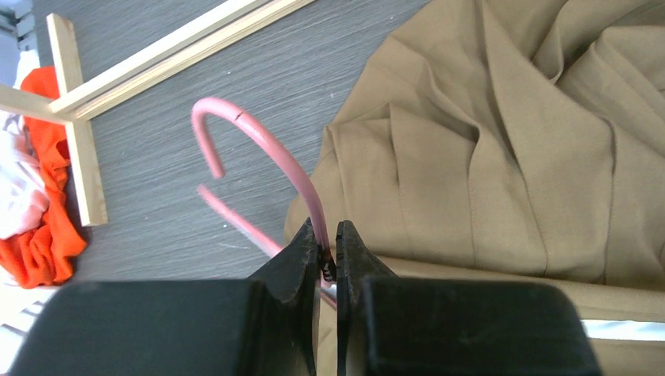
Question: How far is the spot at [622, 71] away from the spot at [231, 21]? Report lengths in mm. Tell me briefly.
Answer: Straight-line distance, the spot at [622, 71] to the spot at [231, 21]: 327 mm.

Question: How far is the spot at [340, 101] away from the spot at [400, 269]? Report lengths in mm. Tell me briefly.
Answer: Straight-line distance, the spot at [340, 101] to the spot at [400, 269]: 163 mm.

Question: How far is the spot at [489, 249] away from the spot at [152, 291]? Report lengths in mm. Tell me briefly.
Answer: Straight-line distance, the spot at [489, 249] to the spot at [152, 291]: 239 mm.

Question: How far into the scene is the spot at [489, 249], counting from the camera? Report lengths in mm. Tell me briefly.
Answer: The distance from the camera to the spot at [489, 249] is 238 mm.

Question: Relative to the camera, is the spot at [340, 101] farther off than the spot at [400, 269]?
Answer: Yes.

